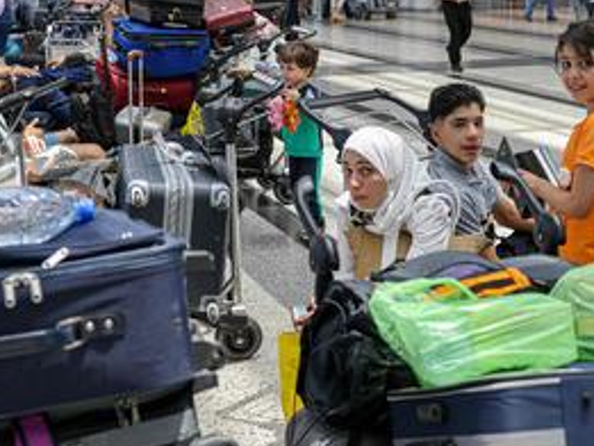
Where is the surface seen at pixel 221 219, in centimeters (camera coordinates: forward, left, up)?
(439, 27, 1)

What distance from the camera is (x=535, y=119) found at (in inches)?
377

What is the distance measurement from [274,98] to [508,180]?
8.78 feet

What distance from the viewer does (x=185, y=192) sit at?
171 inches

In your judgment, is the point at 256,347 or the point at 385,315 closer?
the point at 385,315

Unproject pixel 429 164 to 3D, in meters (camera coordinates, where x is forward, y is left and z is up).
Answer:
(3.43, -0.39, 0.17)

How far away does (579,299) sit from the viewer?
2.14 metres

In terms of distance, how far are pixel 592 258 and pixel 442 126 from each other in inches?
23.4

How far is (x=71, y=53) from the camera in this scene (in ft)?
29.4

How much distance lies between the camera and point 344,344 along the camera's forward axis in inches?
90.6

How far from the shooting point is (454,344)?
2.03 meters

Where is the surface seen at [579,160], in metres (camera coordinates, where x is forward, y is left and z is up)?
(3.30, -0.81, 0.18)

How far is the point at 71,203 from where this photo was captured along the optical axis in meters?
2.20

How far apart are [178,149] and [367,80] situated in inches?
310

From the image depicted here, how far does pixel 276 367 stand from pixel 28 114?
4.07 meters

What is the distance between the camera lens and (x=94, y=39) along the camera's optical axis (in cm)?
961

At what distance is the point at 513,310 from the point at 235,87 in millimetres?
4764

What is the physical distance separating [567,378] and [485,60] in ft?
42.6

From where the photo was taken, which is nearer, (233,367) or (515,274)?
(515,274)

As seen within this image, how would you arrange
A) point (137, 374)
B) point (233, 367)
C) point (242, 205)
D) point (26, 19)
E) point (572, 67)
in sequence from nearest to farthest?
point (137, 374), point (572, 67), point (233, 367), point (242, 205), point (26, 19)

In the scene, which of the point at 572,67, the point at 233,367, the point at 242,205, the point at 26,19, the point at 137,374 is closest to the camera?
the point at 137,374

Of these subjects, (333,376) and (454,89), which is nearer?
(333,376)

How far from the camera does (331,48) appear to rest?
55.1 feet
